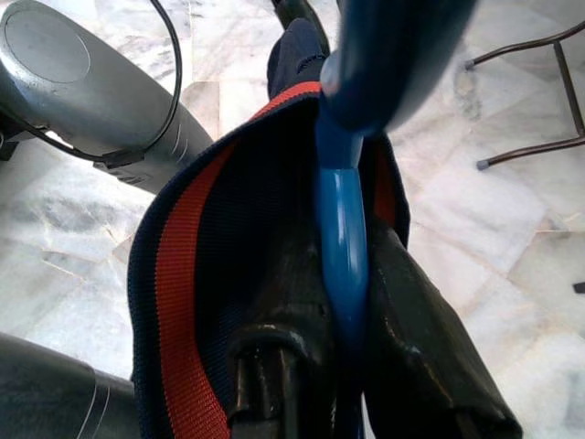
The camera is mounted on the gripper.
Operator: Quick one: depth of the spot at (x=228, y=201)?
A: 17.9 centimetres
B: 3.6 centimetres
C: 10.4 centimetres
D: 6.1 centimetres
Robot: C: 10.4 centimetres
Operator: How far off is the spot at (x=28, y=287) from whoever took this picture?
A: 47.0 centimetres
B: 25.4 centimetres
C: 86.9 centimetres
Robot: C: 86.9 centimetres
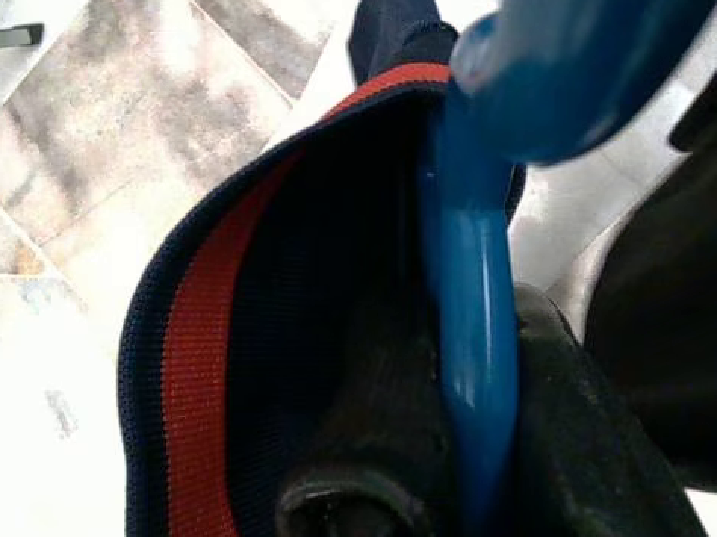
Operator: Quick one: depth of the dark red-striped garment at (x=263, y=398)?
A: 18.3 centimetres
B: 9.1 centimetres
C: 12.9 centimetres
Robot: B: 9.1 centimetres
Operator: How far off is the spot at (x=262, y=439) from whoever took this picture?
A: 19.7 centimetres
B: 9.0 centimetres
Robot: B: 9.0 centimetres
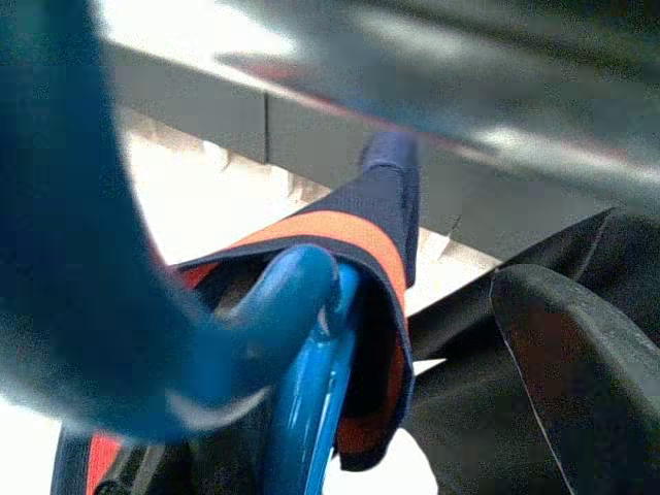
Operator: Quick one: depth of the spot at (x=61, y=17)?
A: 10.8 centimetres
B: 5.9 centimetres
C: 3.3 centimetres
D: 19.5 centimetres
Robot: C: 3.3 centimetres
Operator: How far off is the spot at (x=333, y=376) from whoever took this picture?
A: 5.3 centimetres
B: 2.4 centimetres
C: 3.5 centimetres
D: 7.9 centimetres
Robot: D: 7.9 centimetres
